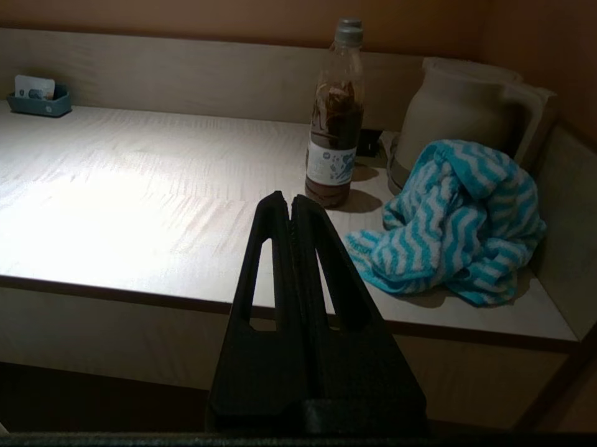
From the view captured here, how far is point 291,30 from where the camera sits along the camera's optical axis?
2.538 feet

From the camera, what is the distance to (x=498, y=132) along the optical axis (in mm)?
535

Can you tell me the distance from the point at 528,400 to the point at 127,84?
2.847 feet

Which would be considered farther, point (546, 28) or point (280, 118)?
point (280, 118)

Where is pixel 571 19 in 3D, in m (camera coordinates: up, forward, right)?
(0.248, 0.517, 0.330)

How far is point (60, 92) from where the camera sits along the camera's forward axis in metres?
0.804

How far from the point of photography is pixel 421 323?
42.7 cm

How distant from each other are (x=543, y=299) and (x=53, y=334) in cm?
57.4

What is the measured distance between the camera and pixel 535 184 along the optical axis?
1.719 feet

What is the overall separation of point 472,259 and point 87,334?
0.452 metres

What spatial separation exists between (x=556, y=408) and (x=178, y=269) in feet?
1.493

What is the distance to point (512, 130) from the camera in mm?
545

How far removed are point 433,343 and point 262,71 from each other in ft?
1.970

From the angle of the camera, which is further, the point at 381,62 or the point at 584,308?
the point at 381,62

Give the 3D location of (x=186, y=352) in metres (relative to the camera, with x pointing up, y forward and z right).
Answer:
(-0.153, 0.466, -0.134)

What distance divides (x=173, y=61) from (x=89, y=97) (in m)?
0.216

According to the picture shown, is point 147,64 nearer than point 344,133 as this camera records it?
No

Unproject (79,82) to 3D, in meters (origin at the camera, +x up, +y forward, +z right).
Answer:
(0.305, 0.819, -0.472)

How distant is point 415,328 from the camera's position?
1.406ft

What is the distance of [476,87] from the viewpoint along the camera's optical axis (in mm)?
511

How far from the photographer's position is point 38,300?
16.95 inches
